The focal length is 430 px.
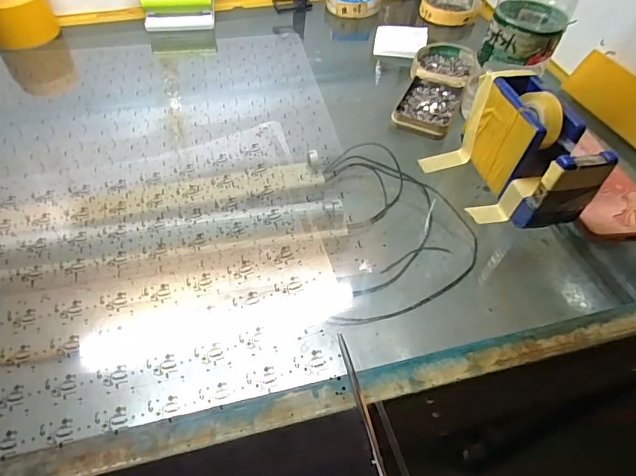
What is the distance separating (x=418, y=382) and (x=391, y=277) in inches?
10.10

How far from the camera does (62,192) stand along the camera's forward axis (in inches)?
15.22

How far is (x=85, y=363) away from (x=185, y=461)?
12.62 inches

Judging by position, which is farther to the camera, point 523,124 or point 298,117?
point 298,117

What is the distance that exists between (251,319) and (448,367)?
0.144m

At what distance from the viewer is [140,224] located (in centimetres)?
36.9

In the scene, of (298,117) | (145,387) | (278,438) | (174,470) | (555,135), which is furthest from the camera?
(278,438)

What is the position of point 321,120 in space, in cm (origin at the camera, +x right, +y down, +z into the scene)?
(0.2, -13.3, 48.4)

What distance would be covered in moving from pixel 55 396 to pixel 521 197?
391 mm

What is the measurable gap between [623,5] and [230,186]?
0.473 meters

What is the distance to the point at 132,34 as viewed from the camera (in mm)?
628

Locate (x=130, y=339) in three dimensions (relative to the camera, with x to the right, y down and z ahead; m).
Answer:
(-0.137, 0.074, 0.303)

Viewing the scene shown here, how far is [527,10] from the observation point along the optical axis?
447mm

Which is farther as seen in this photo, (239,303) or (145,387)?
(239,303)

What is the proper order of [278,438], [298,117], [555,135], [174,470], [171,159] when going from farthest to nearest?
[278,438] → [174,470] → [298,117] → [171,159] → [555,135]

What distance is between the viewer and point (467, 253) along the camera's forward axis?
0.597m

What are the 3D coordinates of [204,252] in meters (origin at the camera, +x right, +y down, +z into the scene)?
(-0.096, 0.012, 0.354)

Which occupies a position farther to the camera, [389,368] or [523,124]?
[523,124]

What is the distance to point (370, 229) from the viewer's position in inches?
24.16

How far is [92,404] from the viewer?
0.895 ft

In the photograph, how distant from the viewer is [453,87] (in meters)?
0.519

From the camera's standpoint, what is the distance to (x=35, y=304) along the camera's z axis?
312 mm

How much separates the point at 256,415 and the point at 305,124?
1.020 feet
